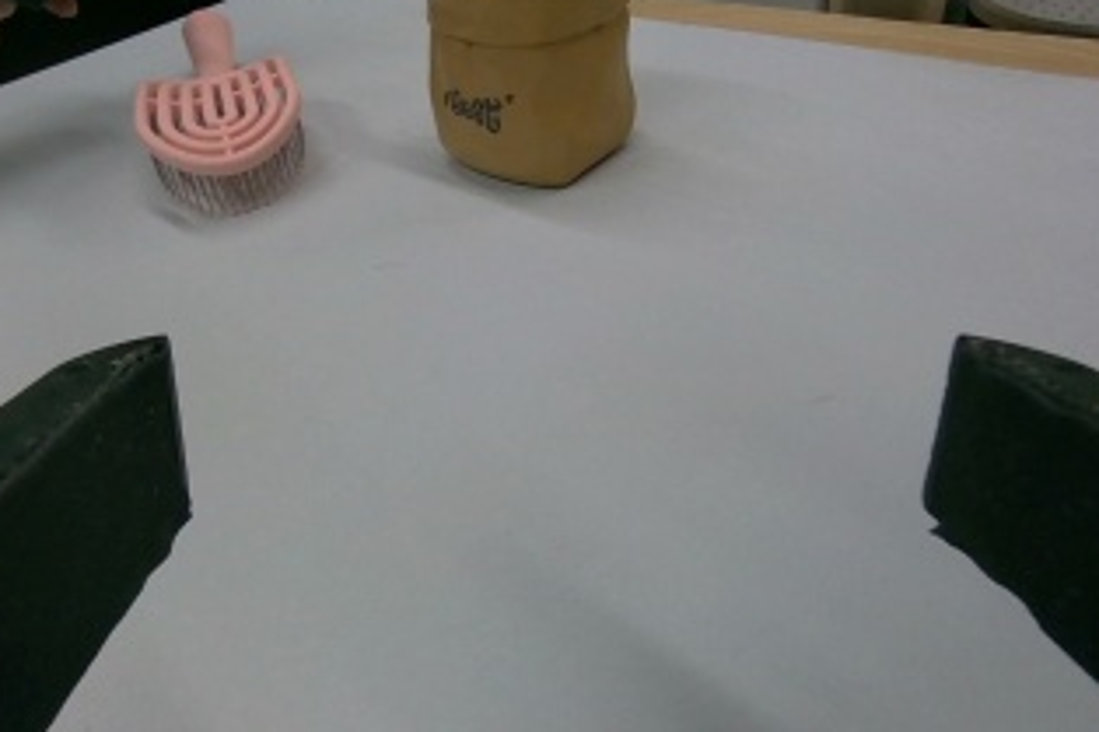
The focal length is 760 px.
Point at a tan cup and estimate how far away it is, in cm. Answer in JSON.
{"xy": [530, 71], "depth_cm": 27.3}
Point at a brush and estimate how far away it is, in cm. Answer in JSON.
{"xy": [222, 131], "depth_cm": 32.6}
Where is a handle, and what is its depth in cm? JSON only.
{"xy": [204, 26], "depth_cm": 40.0}
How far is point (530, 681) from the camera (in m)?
0.150
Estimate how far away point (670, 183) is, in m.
0.292
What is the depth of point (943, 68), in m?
0.332
